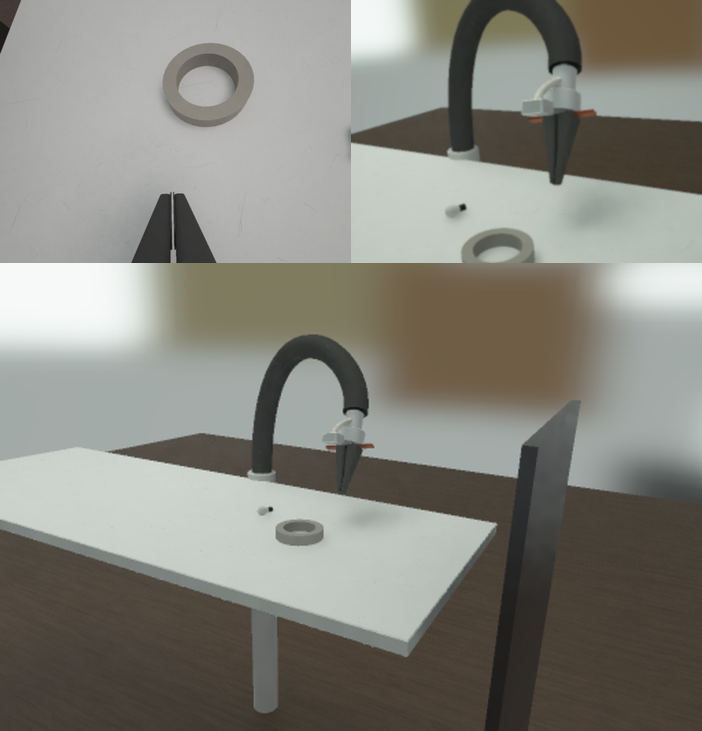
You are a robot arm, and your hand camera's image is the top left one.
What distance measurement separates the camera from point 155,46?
0.847ft

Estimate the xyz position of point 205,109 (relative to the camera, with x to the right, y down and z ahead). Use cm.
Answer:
(3.4, -2.5, 18.8)

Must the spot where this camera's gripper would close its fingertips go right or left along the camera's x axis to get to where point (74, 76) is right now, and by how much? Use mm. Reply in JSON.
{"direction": "left", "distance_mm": 163}

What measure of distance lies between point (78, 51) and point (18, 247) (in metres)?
0.291

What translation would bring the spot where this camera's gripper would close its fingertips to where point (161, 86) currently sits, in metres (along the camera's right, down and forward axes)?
(-0.019, -0.114, 0.120)

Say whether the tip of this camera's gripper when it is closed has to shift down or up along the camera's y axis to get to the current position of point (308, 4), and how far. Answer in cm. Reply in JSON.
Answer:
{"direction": "up", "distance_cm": 23.7}

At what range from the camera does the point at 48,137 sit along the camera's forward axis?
23.6 cm

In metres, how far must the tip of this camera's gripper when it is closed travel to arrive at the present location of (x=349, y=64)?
0.273

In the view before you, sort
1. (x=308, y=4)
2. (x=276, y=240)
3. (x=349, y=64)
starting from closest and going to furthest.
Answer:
(x=276, y=240) → (x=349, y=64) → (x=308, y=4)

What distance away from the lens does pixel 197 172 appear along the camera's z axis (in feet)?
0.628

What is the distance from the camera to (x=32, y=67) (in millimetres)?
285

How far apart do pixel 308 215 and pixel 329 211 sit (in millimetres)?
20

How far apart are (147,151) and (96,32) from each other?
0.241m

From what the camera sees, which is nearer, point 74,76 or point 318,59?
point 318,59

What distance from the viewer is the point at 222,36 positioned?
0.246 meters

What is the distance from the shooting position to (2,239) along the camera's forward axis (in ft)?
0.660

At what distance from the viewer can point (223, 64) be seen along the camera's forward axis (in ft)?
0.717

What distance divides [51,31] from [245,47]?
0.350 m

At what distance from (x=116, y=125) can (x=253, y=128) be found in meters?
0.179

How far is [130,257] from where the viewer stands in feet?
0.574

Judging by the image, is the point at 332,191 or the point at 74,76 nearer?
the point at 332,191

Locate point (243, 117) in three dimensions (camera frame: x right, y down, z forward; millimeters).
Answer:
(85, -18, 203)

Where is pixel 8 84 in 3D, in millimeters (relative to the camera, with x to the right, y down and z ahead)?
(-287, -80, 280)

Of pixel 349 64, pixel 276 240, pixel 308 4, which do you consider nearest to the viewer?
pixel 276 240

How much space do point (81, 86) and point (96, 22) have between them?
0.441ft

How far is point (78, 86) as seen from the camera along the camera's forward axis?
0.256m
